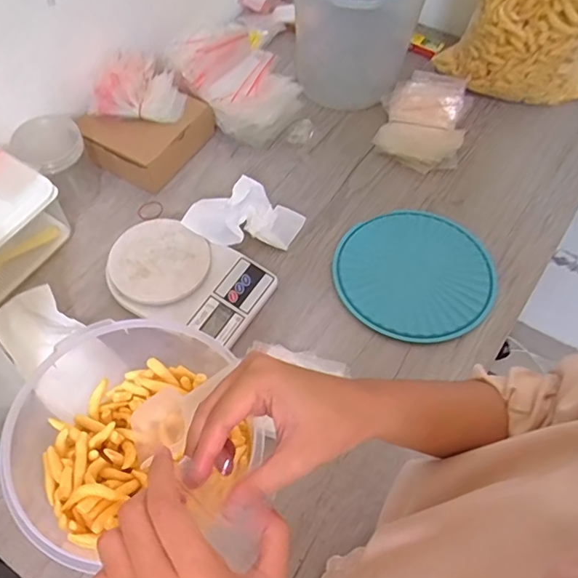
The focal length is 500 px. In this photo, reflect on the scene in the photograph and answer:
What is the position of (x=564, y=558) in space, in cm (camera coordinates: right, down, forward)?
(12.7, 12.6, 22.8)

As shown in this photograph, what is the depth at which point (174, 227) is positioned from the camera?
0.69 m

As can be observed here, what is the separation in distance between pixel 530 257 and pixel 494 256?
0.193 feet

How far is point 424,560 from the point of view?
28.0 cm

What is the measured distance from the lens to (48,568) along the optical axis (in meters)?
0.51

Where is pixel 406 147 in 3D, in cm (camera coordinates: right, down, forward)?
(17.3, -20.9, 81.8)

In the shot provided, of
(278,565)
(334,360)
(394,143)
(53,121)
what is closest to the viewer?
(278,565)

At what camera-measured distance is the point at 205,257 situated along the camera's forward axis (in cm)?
67.0

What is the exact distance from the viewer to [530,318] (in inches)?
56.24

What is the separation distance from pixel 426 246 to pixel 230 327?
11.49 inches

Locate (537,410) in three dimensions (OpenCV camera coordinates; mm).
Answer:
(169, 86, 350)

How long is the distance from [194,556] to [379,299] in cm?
49.1

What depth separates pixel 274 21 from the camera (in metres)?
0.99

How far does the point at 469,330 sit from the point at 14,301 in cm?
58.6

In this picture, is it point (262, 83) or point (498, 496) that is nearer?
point (498, 496)

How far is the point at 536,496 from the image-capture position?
0.26 m

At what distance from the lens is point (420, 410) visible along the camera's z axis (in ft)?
1.03

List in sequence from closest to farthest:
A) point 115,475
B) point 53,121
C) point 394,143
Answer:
point 115,475
point 53,121
point 394,143

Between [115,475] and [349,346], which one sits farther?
[349,346]

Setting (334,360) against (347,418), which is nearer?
(347,418)

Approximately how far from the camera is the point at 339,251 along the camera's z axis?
713 mm

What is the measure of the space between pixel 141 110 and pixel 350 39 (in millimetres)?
335

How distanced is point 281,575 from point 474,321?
491mm
